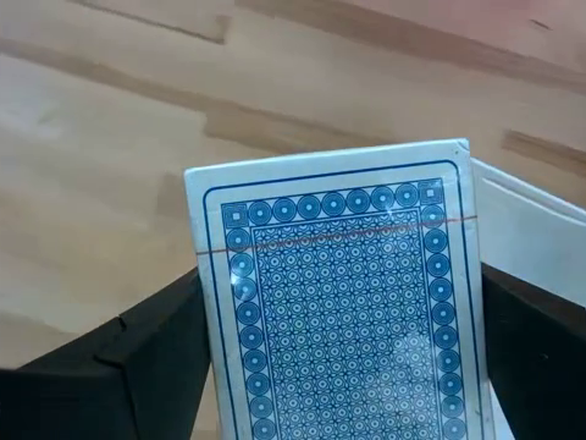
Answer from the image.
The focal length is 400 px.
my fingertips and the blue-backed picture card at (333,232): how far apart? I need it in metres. The gap is 0.027 m.
